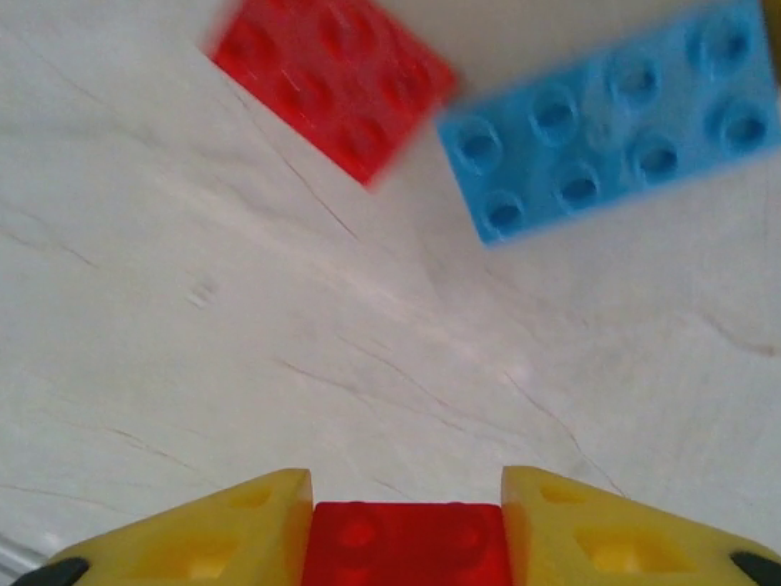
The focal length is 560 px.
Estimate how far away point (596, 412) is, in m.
0.163
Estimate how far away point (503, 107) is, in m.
0.117
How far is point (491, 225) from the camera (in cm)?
12.3
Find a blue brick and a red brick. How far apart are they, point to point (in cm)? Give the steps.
Blue brick: pixel (617, 117), depth ≈ 11.2 cm
Red brick: pixel (406, 562), depth ≈ 7.8 cm
Difference in the image plane ≈ 8.4 cm
Depth difference = 11.2 - 7.8 = 3.4 cm
Distance = √(difference in the image plane² + depth difference²) = √(8.4² + 3.4²) = 9.1 cm
